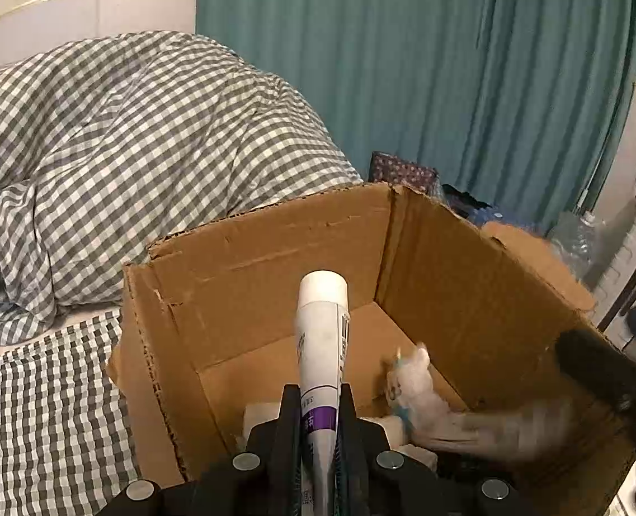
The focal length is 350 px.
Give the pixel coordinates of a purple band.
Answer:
(320, 419)

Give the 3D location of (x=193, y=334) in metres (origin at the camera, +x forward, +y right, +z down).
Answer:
(0.275, -0.106, 0.063)

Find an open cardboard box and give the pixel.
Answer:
(272, 272)

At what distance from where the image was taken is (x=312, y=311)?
0.387 feet

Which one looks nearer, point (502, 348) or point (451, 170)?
point (502, 348)

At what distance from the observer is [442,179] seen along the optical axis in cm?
211.6

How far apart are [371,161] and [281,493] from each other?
191.2cm

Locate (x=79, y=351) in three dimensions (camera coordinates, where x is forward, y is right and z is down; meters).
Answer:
(0.312, -0.271, 0.096)

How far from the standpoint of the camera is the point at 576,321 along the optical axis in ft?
0.583

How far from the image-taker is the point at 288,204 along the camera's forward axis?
0.262 m

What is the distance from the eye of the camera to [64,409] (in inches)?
10.01

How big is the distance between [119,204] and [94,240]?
0.152ft

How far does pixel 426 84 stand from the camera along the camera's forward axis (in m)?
1.646

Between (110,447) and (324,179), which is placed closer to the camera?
(110,447)

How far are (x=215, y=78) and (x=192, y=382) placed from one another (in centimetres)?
36.6

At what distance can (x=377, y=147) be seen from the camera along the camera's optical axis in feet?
5.924

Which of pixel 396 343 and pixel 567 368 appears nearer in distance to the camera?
pixel 567 368

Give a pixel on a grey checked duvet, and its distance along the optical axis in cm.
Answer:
(76, 161), 29.8 cm

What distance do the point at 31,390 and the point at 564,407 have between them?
1.659 ft

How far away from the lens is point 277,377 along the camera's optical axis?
0.997 ft
